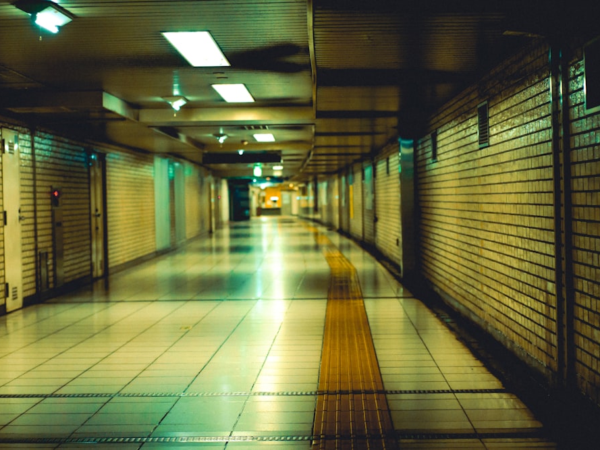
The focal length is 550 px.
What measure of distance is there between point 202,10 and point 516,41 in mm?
2700

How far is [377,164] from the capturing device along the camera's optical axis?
1589 cm

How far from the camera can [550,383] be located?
4333 millimetres

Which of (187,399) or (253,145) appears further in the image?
(253,145)

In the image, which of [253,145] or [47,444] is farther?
[253,145]

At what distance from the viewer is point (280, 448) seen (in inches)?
135

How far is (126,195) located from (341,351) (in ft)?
31.1

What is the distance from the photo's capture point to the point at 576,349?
13.0 ft

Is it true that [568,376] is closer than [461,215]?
Yes

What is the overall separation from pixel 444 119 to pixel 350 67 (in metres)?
2.90

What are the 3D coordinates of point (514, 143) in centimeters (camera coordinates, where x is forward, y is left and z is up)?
(517, -199, 76)

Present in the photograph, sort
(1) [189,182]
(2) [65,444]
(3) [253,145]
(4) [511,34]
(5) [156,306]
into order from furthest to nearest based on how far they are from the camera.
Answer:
(1) [189,182] > (3) [253,145] > (5) [156,306] > (4) [511,34] > (2) [65,444]

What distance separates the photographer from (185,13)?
4713 millimetres

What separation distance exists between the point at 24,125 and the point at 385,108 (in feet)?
18.5

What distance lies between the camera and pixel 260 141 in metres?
15.0

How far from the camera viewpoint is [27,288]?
344 inches

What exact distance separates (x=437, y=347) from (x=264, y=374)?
6.46 feet

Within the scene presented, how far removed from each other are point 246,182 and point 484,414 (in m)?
36.3

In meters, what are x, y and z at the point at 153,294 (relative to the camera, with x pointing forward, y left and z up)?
(9.50, 2.52, -1.20)

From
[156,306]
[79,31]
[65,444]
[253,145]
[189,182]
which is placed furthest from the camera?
[189,182]

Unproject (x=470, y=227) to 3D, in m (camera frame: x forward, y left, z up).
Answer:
(6.77, -2.07, -0.03)

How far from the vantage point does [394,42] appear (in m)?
4.79

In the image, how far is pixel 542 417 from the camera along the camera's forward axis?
12.7 ft
